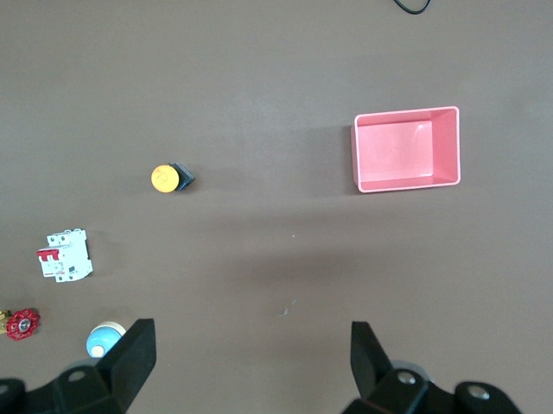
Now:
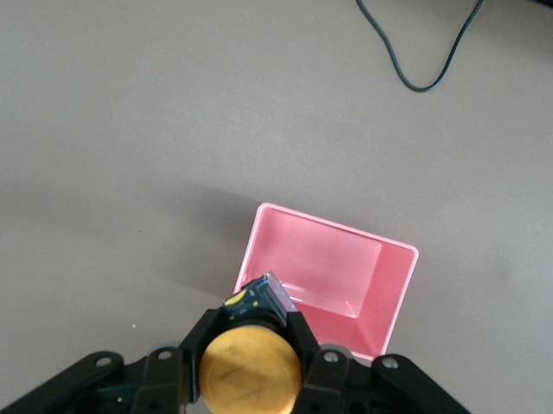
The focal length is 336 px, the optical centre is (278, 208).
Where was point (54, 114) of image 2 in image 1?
[197, 122]
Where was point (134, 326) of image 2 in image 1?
[293, 236]
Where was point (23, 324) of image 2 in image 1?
[226, 261]
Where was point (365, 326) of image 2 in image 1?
[441, 173]
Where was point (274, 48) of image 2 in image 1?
[316, 25]
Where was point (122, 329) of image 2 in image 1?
[286, 240]
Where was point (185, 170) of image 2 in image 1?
[289, 124]
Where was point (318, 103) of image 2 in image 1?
[357, 48]
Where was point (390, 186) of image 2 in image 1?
[422, 82]
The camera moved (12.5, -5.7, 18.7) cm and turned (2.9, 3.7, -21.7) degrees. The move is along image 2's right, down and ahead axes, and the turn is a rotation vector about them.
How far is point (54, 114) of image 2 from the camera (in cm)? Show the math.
Same point in image 1: (197, 122)
Lens distortion: small
Without the rotation = (197, 122) rotated by (-2.9, -3.7, 21.7) degrees = (210, 111)
Shift in x = 210 - 54 = 156 px
Pixels from centre = 210 - 278 = -68 px
Depth = (focal length · move right - pixels from centre · move ahead) / shift = (336 · 12.5 - (-68) · 18.7) / 156 = (4200 - (-1271.6)) / 156 = 5471.6 / 156 = 35.1 cm
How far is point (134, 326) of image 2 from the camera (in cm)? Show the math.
Same point in image 1: (293, 236)
Lens distortion: small
Without the rotation = (293, 236) rotated by (-2.9, -3.7, 21.7) degrees = (257, 252)
Shift in x = 257 - 134 = 123 px
Pixels from centre = 257 - 278 = -21 px
Depth = (focal length · move right - pixels from centre · move ahead) / shift = (336 · 12.5 - (-21) · 18.7) / 123 = (4200 - (-392.7)) / 123 = 4592.7 / 123 = 37.3 cm
